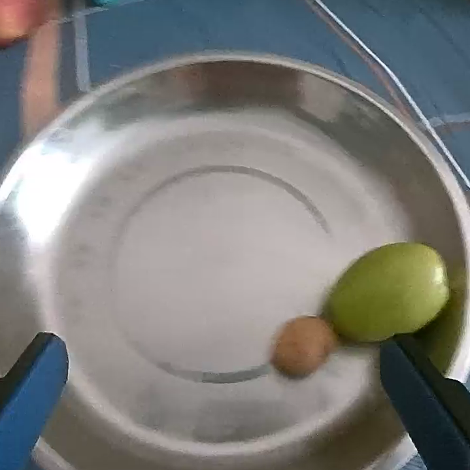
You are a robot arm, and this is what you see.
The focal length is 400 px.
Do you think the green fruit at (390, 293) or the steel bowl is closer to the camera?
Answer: the green fruit
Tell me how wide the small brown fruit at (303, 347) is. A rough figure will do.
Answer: approx. 28 mm
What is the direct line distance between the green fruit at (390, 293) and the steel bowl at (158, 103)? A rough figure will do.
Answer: approx. 159 mm
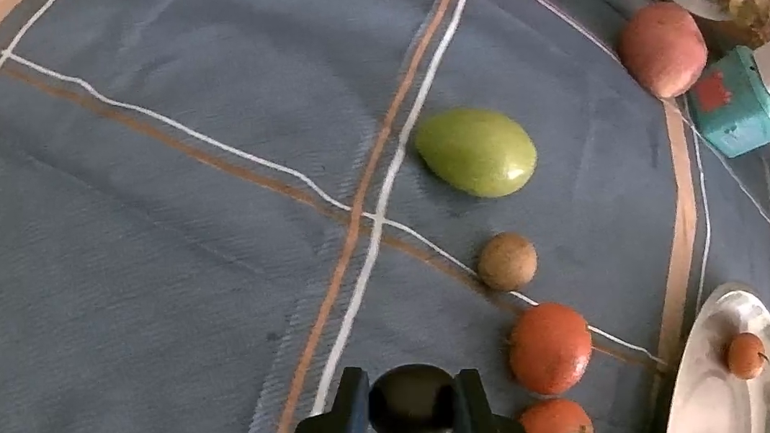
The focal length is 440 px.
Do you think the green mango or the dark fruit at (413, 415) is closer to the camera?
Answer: the dark fruit
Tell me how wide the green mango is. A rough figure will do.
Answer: approx. 37 mm
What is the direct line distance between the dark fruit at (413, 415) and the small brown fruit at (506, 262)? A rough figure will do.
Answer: approx. 88 mm
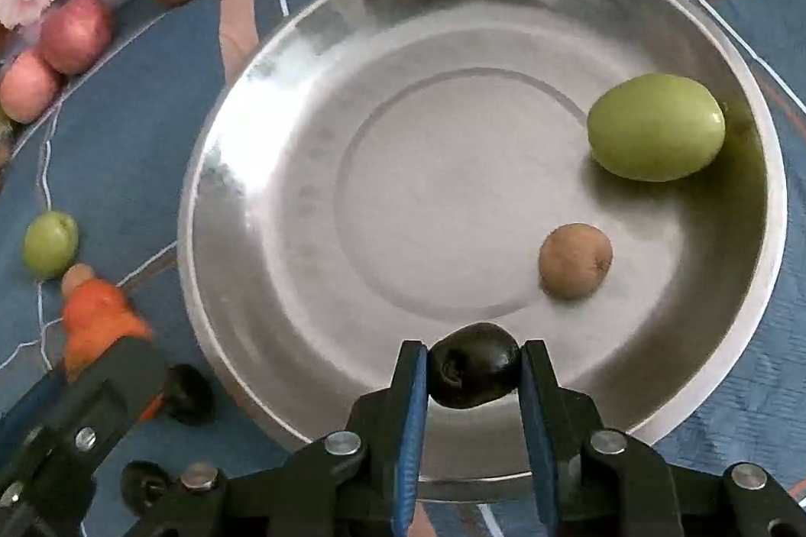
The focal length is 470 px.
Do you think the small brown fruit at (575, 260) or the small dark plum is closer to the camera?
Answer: the small dark plum
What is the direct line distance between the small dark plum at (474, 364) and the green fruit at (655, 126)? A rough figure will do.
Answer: approx. 97 mm
